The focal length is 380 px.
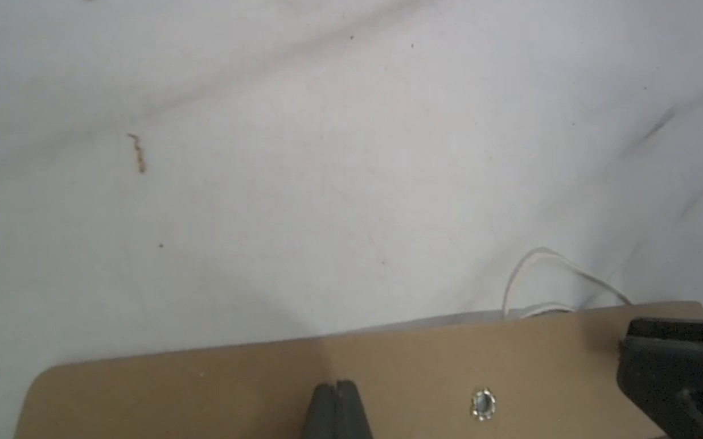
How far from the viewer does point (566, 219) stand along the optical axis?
0.146 meters

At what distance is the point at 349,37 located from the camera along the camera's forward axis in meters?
0.116

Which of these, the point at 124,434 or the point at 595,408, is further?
the point at 595,408

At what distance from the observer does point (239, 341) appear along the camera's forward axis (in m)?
0.094

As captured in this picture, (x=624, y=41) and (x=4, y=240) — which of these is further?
(x=624, y=41)

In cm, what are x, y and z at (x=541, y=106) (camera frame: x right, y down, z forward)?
(7.1, -4.1, 14.8)

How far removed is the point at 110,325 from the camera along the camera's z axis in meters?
0.083

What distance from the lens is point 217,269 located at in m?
0.094

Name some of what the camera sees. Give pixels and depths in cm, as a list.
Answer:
- metal rivet (482, 404): 12.0 cm

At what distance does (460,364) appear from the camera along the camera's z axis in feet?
0.388

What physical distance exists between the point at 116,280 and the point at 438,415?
0.090m

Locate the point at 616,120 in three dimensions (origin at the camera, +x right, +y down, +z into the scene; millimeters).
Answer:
(109, -39, 165)

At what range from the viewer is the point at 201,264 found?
0.302ft

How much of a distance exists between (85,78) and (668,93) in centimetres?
23.1

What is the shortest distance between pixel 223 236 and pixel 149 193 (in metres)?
0.020

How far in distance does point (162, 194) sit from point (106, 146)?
0.054ft

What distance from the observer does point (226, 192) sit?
3.79 inches

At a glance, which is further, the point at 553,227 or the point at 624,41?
the point at 624,41
